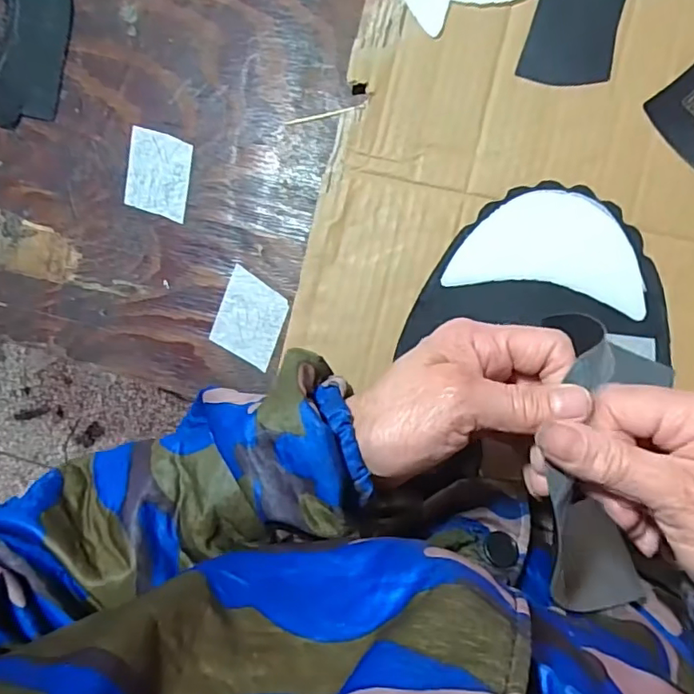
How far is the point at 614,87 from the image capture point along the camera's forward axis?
367mm

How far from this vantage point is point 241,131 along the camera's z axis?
41.1 centimetres

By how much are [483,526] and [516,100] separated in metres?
0.277

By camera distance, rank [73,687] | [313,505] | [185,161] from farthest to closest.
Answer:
[185,161]
[313,505]
[73,687]

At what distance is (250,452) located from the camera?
0.235m

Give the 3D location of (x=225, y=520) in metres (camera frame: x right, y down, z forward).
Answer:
(-0.054, 0.077, 0.248)

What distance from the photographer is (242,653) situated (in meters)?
0.170

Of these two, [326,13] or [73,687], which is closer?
[73,687]

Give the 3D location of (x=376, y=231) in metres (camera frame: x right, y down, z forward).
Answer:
(0.020, -0.080, 0.389)

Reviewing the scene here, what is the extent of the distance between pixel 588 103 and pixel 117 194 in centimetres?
33.9

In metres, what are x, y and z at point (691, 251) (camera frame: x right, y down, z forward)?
(0.224, -0.062, 0.363)

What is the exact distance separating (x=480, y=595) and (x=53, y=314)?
1.283ft

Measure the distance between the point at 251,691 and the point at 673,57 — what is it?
0.423 metres

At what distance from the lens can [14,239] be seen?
43.6 cm

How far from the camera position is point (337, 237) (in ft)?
1.287

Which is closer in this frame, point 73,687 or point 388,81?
point 73,687

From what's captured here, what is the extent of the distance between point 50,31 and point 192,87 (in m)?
0.121

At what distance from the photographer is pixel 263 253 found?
0.410 m

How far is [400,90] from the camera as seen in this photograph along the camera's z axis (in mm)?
386

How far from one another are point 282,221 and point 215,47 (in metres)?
0.138

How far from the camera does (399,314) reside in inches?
15.16

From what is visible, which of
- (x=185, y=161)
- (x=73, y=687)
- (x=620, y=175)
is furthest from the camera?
(x=185, y=161)

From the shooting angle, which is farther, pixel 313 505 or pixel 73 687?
pixel 313 505
